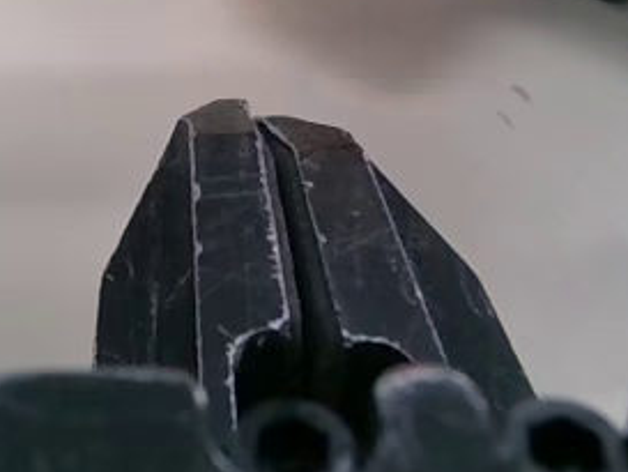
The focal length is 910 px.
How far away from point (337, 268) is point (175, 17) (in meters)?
0.070

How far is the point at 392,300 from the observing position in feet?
0.220

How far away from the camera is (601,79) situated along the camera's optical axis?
14.4 cm

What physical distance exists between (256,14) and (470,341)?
7.8 centimetres

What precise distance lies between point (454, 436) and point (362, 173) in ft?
0.098

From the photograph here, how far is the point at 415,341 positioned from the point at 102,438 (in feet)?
0.080

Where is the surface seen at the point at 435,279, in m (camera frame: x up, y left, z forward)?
(-0.003, -0.009, 0.070)

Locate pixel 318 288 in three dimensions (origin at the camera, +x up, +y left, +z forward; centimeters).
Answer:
(-0.4, 0.0, 6.8)

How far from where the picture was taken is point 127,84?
12.2 cm

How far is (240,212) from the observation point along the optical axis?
0.073m

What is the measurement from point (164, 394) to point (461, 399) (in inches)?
0.69

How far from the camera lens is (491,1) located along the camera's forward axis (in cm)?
14.3

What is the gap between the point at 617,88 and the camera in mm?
144

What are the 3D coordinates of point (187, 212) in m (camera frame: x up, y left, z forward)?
(0.002, 0.010, 0.073)

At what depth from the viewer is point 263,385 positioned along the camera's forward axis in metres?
0.065

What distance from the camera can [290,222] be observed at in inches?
2.91

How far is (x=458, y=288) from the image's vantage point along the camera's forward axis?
0.228 ft
